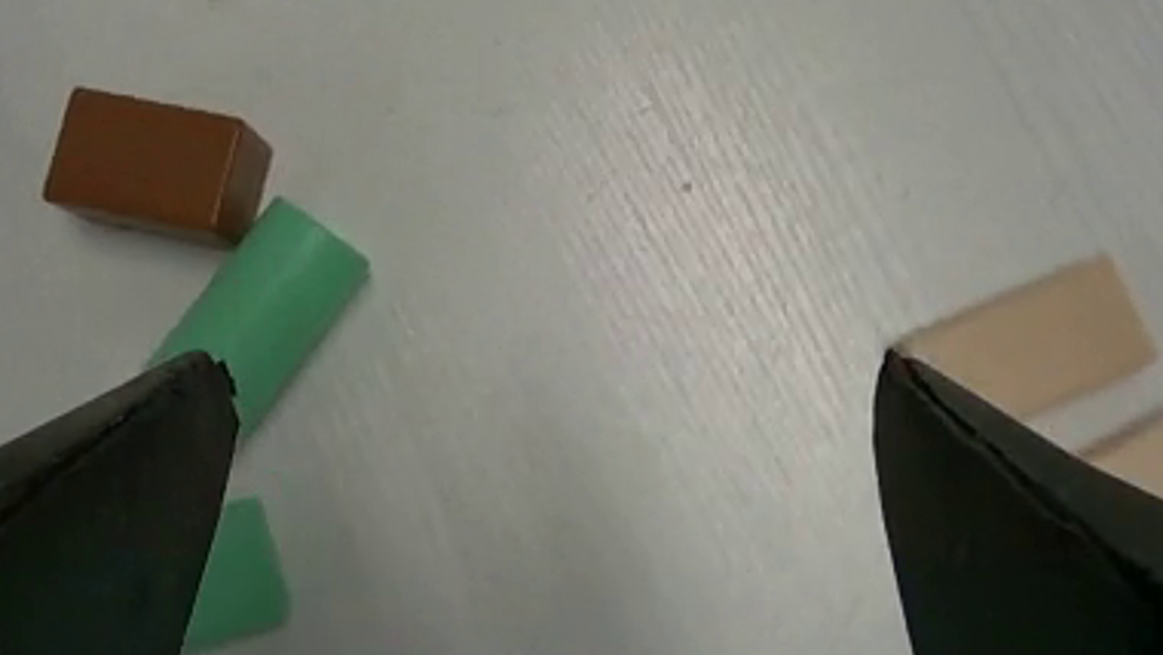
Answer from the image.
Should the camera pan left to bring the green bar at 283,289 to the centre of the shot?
Yes
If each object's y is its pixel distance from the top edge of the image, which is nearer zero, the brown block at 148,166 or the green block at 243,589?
The brown block
